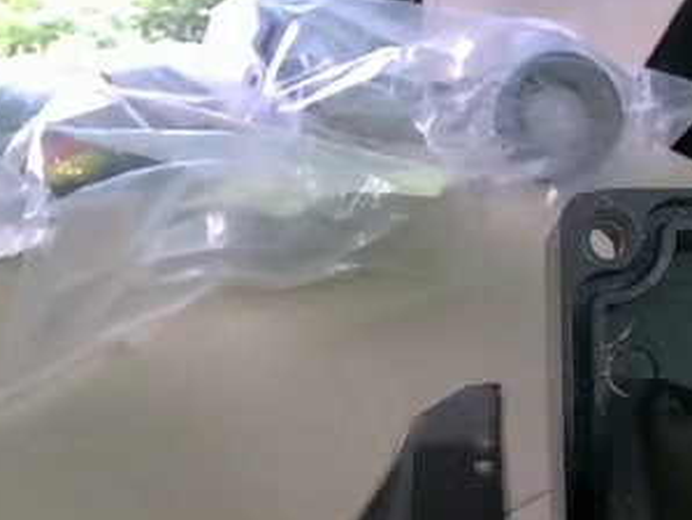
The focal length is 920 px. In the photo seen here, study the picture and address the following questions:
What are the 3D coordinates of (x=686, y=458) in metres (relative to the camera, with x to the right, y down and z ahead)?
(0.030, 0.018, 0.077)

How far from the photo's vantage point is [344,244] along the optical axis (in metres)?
0.404

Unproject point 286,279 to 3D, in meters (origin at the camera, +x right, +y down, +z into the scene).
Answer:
(-0.024, 0.009, 0.398)

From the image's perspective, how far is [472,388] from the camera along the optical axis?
0.091 meters

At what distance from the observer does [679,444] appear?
0.259ft

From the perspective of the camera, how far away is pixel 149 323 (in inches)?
14.56

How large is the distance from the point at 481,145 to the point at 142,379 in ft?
0.660

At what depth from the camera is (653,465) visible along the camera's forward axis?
83 millimetres

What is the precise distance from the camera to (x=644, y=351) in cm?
9.9

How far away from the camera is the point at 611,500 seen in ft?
0.288

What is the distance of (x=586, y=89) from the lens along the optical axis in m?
0.489

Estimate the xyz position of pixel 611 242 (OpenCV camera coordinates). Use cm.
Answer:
(2.8, -0.2, 9.3)

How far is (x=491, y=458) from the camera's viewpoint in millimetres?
79

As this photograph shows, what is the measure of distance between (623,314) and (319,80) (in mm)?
367
